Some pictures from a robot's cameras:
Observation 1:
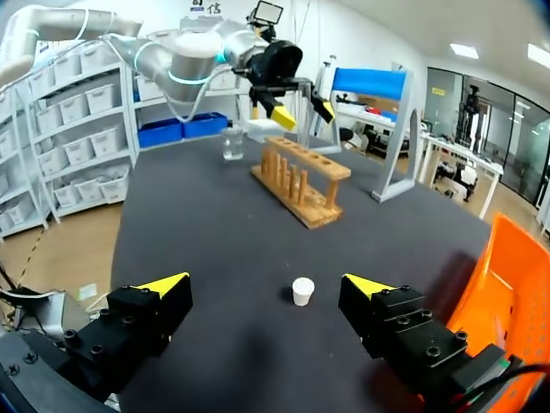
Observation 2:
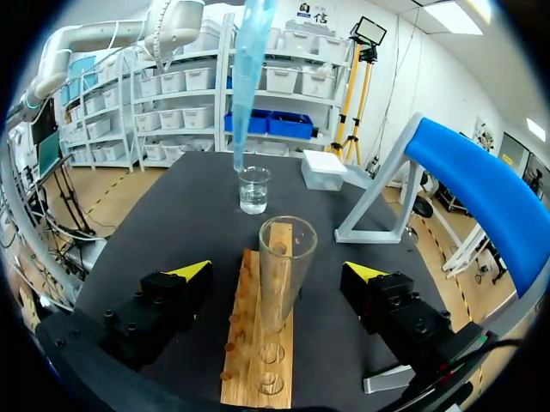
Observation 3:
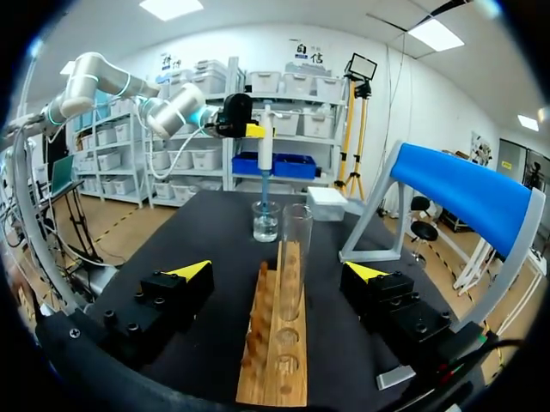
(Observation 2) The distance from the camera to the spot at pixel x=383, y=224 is 0.398 metres.
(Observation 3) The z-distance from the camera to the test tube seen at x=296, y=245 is 0.123 metres.
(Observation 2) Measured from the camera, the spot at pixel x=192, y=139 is 1.953 metres away.
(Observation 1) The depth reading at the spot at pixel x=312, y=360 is 0.150 metres.
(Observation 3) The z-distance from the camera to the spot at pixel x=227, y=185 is 1.905 metres.
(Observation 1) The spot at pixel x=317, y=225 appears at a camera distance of 0.318 metres.
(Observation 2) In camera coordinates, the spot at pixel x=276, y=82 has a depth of 1.339 metres.
